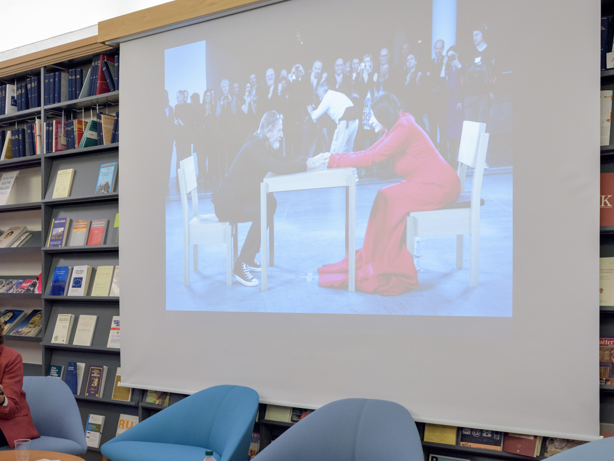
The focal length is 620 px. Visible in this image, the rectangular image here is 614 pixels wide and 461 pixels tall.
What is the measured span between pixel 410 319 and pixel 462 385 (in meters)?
0.42

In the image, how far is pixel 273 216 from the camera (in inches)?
147

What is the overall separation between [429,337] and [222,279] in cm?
134

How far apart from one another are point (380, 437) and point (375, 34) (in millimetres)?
2144

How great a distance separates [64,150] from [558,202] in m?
3.47

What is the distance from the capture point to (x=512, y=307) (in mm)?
3080

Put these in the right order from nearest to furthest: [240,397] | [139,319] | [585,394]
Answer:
[585,394] → [240,397] → [139,319]

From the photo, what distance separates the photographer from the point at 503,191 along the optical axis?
3138 mm

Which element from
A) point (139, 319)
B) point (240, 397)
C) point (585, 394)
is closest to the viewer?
point (585, 394)

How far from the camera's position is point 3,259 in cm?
522

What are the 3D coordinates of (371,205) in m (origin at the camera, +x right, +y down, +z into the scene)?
(0.35, -0.13, 3.46)

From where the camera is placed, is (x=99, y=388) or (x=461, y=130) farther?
(x=99, y=388)

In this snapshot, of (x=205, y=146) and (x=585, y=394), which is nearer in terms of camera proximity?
(x=585, y=394)

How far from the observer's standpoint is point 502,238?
3.13 meters

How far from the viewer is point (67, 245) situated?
463cm

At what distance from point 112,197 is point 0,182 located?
147 cm

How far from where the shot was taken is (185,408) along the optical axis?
11.7 ft

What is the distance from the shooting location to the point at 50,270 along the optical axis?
471 cm

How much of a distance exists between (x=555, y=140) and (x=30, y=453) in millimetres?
2903

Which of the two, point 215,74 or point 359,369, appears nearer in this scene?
point 359,369

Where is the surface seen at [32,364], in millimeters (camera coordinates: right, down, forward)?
(-2275, 1111, 4963)

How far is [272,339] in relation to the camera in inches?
144

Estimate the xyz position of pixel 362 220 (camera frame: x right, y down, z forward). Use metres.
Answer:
(0.30, -0.05, 3.48)
